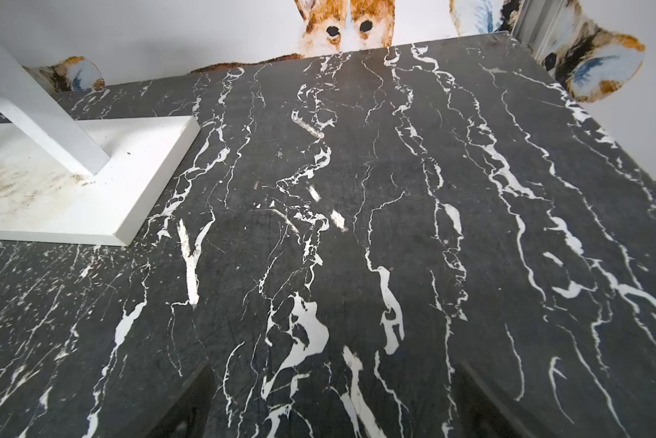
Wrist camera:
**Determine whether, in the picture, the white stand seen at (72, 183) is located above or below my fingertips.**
above

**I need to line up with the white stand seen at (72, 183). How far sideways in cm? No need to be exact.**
left: 25cm

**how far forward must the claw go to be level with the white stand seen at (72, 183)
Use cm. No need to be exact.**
17cm

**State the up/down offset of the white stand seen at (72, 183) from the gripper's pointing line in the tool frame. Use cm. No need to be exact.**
up: 2cm

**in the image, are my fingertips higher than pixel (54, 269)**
no

